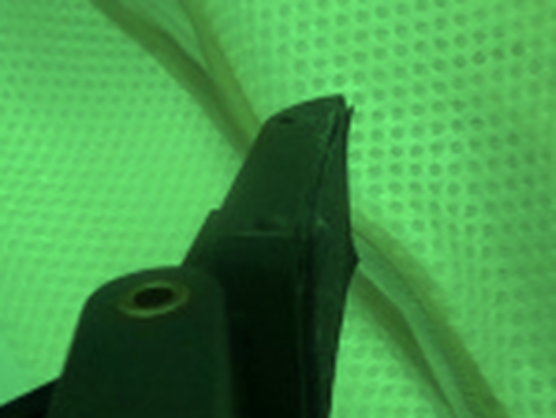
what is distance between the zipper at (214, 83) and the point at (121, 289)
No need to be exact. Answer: 12 centimetres
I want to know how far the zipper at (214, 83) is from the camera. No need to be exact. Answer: 19 centimetres
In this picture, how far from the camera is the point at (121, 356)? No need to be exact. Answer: 7 centimetres
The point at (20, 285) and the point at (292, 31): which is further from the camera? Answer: the point at (20, 285)
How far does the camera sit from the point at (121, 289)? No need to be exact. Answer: 8 centimetres
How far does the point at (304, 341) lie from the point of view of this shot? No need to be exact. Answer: 8 centimetres
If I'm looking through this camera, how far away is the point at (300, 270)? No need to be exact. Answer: 7 centimetres
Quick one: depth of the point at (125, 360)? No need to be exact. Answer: 7 centimetres
